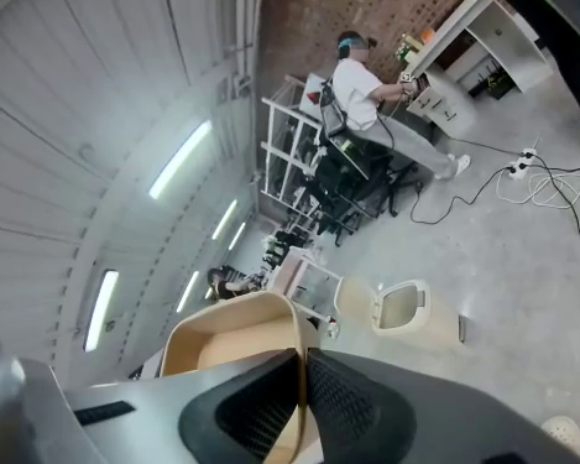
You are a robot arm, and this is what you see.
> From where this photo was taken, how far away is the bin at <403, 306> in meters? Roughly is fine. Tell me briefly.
About 0.7 metres from the camera.
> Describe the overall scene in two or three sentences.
The view is tilted and shows a large indoor workspace with a curved, pale ceiling, bright strip lights and a grey floor. A person in a white T-shirt and headgear stands working at a white desk, and another person is visible farther back. In the foreground, black gripper fingers are on a cream-coloured container.
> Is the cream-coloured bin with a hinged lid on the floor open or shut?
Open
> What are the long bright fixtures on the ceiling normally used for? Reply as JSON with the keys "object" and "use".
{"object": "strip lights", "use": "lighting the room"}
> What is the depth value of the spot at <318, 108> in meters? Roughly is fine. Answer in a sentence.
It's roughly 1.9 metres from the lens.
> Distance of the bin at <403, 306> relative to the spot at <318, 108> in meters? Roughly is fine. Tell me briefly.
Straight line: 2.1 metres.
